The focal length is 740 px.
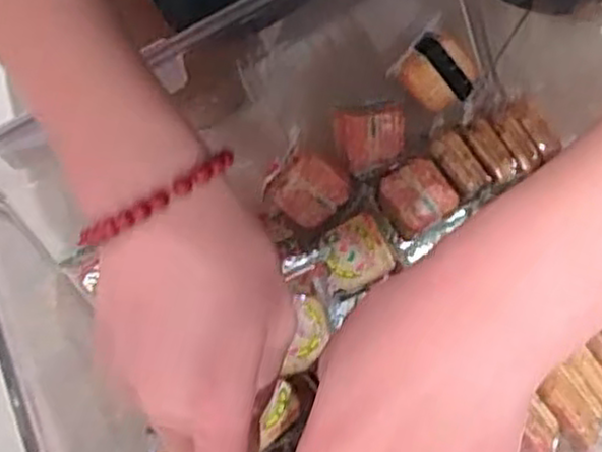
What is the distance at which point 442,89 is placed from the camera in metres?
0.46

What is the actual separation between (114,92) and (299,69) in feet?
0.74

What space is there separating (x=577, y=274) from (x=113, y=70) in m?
0.19

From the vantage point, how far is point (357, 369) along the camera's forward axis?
10.89 inches

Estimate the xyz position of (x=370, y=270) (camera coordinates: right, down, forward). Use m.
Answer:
(0.041, 0.025, 0.436)

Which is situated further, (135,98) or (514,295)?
(135,98)

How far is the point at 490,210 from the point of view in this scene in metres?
0.25

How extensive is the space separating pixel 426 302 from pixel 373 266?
17.6cm

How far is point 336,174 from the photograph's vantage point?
0.44 m

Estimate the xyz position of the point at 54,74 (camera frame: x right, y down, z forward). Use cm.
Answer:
(-9.8, -6.1, 29.9)

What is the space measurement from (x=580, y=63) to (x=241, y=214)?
0.949 feet

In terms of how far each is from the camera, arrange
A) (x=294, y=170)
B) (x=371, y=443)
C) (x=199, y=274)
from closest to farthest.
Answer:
1. (x=371, y=443)
2. (x=199, y=274)
3. (x=294, y=170)

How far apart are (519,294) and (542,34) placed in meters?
0.27

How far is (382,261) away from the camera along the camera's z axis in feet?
1.43

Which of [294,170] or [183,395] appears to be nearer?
[183,395]

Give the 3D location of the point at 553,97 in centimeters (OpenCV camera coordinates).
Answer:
(16.1, -8.2, 45.9)

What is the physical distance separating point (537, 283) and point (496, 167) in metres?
0.20

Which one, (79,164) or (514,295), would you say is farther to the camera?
(79,164)

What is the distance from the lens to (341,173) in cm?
44.4

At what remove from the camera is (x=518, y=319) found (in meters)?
0.24

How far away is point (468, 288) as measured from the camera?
9.84 inches

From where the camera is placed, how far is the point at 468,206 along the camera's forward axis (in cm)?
43.4

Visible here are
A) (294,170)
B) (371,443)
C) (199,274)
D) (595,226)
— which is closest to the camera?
(595,226)
